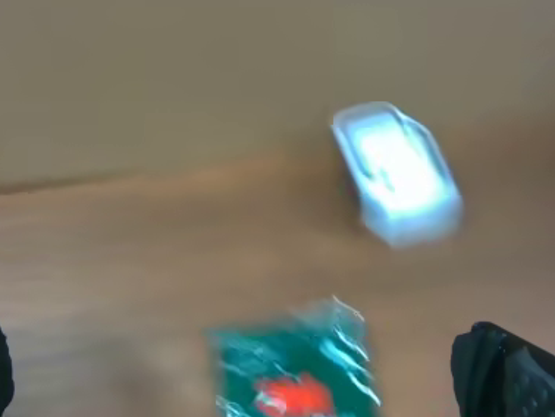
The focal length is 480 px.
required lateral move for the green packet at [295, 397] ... right
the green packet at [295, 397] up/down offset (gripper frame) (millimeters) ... down by 301
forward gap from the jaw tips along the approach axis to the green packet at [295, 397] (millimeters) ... 233
